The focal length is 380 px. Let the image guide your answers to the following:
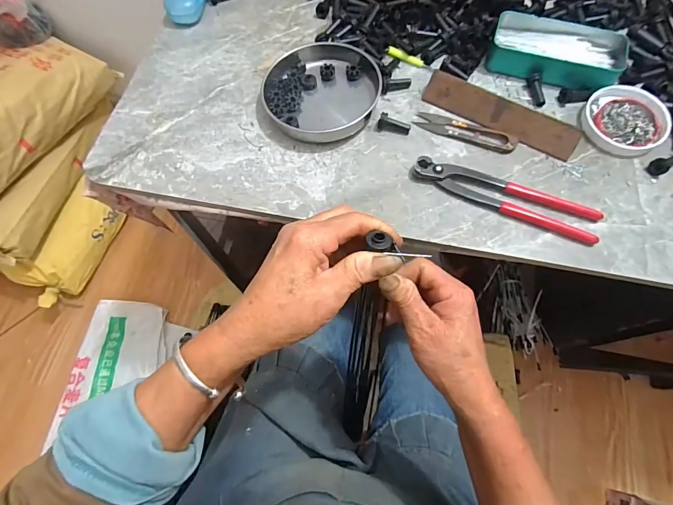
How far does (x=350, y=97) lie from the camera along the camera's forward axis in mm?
482

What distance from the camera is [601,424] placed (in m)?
1.074

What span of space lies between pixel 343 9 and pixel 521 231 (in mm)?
391

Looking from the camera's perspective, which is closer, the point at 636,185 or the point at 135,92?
the point at 636,185

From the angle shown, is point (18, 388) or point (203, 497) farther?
point (18, 388)

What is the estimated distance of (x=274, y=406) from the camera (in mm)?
478

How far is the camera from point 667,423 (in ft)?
3.481

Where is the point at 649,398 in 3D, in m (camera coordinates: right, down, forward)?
(0.897, 0.418, 1.090)

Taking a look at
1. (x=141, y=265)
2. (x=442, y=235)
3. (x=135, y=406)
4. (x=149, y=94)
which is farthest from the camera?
(x=141, y=265)

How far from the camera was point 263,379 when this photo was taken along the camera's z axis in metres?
0.522

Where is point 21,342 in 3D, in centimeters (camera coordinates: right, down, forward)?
(-98.3, 28.2, 118.6)

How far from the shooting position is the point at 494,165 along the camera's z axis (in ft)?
1.439

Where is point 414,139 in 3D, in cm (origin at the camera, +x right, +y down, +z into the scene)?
(9.4, -13.4, 45.4)

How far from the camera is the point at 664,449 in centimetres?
104.2

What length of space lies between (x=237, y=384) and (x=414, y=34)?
0.484 m

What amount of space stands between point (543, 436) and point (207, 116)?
45.60 inches

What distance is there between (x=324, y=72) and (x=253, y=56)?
10.8cm

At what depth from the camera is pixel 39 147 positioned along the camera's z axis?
1.004 meters

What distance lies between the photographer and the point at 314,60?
19.26 inches

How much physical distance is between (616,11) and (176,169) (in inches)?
24.22

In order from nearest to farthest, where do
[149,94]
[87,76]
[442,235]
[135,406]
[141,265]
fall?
[135,406]
[442,235]
[149,94]
[87,76]
[141,265]

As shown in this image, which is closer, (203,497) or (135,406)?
(135,406)

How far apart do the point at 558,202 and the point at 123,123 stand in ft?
1.697
